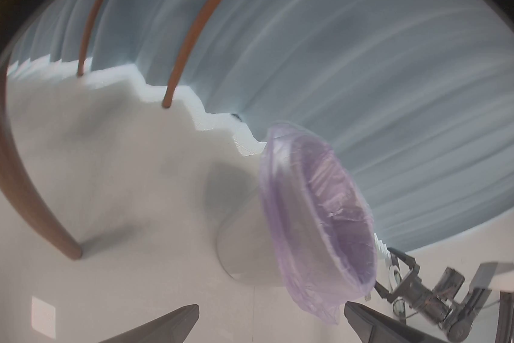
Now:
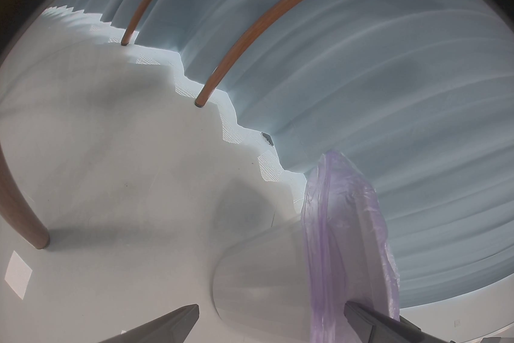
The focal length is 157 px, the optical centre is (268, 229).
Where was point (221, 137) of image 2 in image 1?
[194, 128]
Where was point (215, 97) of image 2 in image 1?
[180, 94]
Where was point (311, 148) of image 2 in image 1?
[278, 116]
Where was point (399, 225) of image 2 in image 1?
[382, 170]
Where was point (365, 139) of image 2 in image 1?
[327, 96]
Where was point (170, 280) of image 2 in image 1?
[184, 254]
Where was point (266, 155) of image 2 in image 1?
[239, 133]
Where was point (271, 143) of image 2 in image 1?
[242, 121]
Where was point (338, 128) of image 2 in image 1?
[297, 93]
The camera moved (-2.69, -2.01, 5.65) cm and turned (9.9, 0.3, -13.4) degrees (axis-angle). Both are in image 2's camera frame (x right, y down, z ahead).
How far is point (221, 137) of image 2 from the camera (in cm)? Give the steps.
Same point in image 1: (194, 128)
Lens distortion: too large to triangulate
Estimated depth: about 36.1 cm
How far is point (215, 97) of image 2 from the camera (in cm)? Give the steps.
Same point in image 1: (180, 94)
Lens distortion: too large to triangulate
Estimated depth: about 37.6 cm
